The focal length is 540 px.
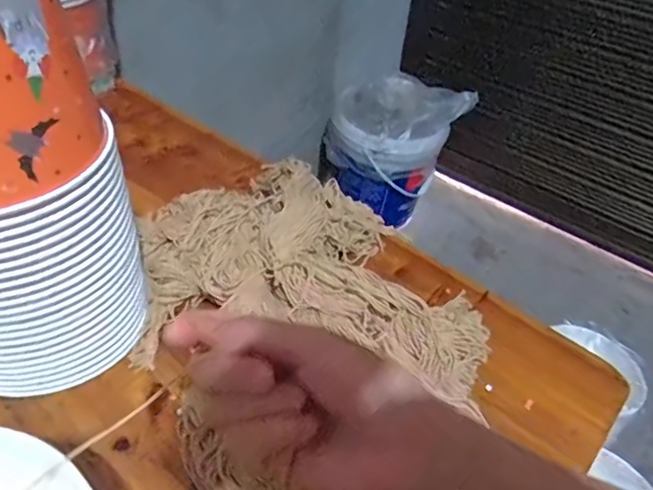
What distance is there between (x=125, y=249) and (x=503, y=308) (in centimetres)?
35.1

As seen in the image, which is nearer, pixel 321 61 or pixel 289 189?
pixel 289 189

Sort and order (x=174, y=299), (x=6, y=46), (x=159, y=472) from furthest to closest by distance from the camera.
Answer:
(x=174, y=299)
(x=159, y=472)
(x=6, y=46)

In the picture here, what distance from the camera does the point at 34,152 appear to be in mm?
317

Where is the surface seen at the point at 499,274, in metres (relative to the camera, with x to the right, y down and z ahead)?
(0.509, 0.086, 1.593)

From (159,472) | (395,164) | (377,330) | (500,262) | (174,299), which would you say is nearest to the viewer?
(159,472)

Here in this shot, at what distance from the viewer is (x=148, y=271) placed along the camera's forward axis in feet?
1.639

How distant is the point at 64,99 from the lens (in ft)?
1.072

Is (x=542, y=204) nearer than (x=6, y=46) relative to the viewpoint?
No

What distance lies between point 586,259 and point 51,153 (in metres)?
1.608

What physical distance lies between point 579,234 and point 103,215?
1648mm

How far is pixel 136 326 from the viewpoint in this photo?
1.523 feet

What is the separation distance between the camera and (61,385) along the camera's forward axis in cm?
43.4

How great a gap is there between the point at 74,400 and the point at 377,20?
1.297m

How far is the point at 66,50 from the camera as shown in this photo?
327mm

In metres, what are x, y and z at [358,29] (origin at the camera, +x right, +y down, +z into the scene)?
(0.086, -0.581, 1.457)

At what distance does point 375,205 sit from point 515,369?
3.689ft

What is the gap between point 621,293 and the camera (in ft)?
4.859

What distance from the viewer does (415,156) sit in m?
1.463

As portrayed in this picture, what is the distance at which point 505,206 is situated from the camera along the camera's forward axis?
70.90 inches

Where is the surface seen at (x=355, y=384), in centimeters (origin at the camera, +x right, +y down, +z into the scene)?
(1.3, 6.2, 23.9)

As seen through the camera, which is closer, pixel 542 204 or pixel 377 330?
pixel 377 330

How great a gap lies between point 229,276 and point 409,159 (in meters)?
1.061
